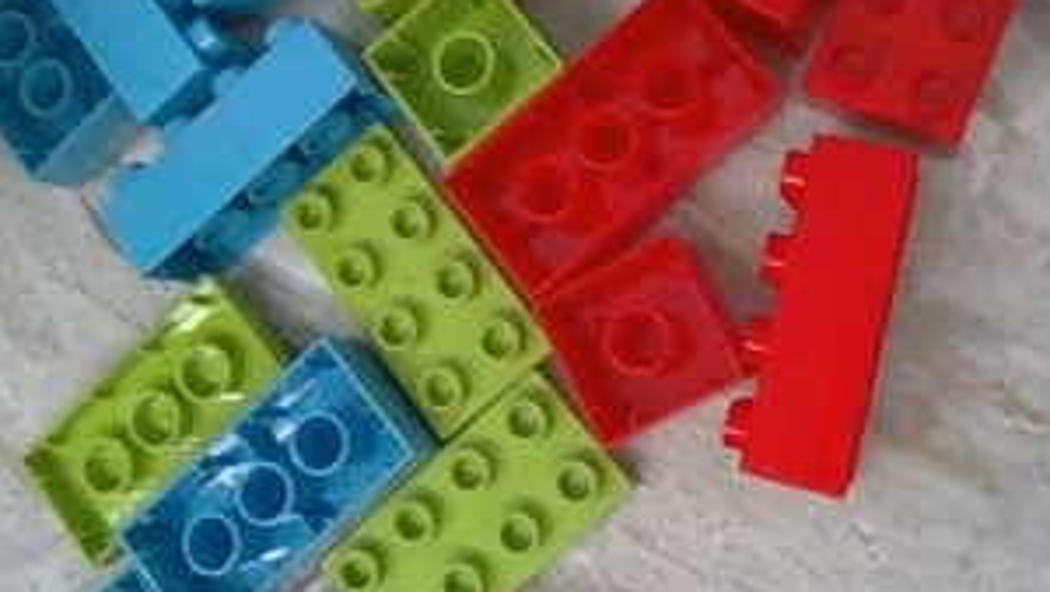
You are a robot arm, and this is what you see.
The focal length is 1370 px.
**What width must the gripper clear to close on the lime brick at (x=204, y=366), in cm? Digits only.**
2.7

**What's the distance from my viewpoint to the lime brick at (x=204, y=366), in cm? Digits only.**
30.7

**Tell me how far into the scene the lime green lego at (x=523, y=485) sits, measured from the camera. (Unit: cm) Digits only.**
28.0

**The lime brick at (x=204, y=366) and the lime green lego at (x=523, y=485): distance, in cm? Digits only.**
7.8

